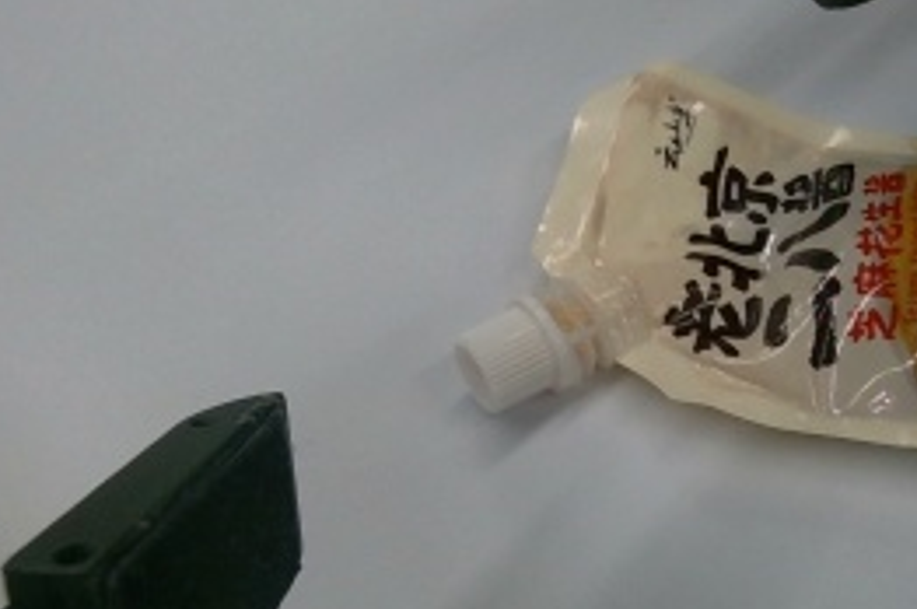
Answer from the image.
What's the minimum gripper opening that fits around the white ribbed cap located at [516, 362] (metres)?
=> 0.021 m
